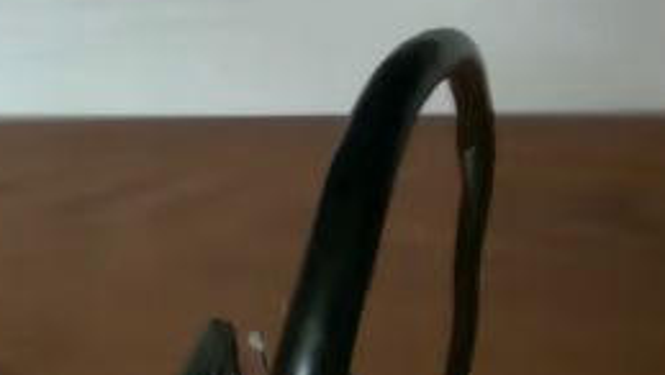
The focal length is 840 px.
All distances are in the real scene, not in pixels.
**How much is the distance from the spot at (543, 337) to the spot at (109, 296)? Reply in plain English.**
The straight-line distance between the spot at (543, 337) and the spot at (109, 296) is 319 mm.

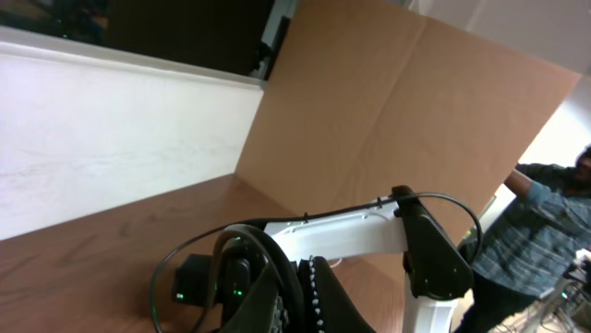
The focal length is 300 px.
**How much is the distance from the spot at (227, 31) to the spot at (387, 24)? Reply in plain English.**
The straight-line distance between the spot at (227, 31) and the spot at (387, 24) is 552 mm.

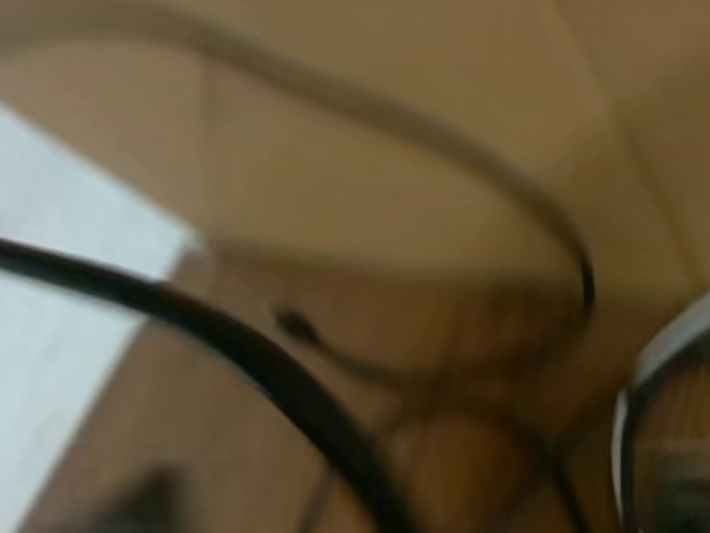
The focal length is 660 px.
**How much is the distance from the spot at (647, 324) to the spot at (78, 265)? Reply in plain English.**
The straight-line distance between the spot at (647, 324) and the spot at (78, 265) is 398 mm.

